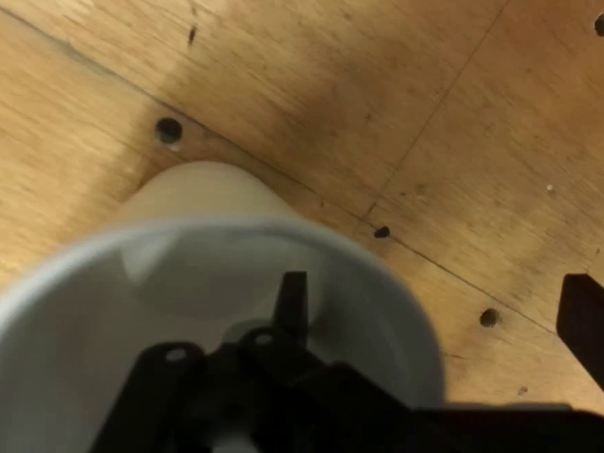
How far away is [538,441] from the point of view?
3.33 inches

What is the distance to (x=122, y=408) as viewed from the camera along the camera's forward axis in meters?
0.10

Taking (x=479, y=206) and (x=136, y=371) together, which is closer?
(x=136, y=371)

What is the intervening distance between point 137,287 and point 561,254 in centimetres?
18.3

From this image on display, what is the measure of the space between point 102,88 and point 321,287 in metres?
0.10

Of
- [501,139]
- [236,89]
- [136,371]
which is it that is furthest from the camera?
[501,139]

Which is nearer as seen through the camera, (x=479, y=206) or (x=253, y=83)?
(x=253, y=83)

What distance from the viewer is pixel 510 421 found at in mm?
90

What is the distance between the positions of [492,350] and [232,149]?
152 mm

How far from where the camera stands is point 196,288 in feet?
0.65

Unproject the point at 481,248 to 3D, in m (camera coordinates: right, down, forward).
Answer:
(0.079, 0.010, 0.215)

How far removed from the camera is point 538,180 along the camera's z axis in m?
0.21

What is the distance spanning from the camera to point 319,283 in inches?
7.62

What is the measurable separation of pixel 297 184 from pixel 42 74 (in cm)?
9.2

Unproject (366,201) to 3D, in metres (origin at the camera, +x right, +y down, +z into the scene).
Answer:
(0.026, -0.010, 0.200)

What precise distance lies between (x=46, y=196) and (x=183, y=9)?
8.0cm

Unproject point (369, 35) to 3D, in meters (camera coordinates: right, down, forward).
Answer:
(0.025, -0.069, 0.180)

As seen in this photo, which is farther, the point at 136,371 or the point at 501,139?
the point at 501,139

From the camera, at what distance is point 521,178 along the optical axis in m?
0.21

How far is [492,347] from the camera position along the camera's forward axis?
0.23 metres

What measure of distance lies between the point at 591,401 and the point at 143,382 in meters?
0.24

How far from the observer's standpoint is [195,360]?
0.11 meters

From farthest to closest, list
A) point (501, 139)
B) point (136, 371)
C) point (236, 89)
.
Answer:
point (501, 139) → point (236, 89) → point (136, 371)
